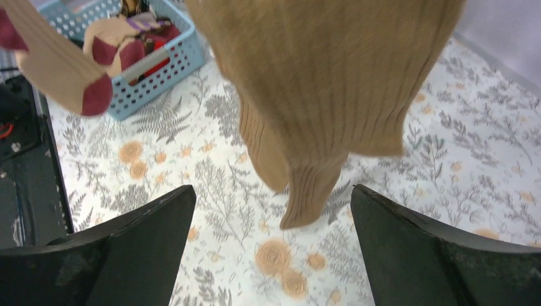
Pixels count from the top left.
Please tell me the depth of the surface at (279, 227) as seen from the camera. About 37.5 centimetres.
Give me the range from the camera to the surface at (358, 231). Looks like 13.6 centimetres.
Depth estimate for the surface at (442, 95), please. The surface at (442, 95) sits about 44.0 centimetres away.
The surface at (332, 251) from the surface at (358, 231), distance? They're about 23.7 centimetres apart.
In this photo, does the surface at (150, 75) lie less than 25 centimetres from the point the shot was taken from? no
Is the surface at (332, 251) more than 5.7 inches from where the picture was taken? yes
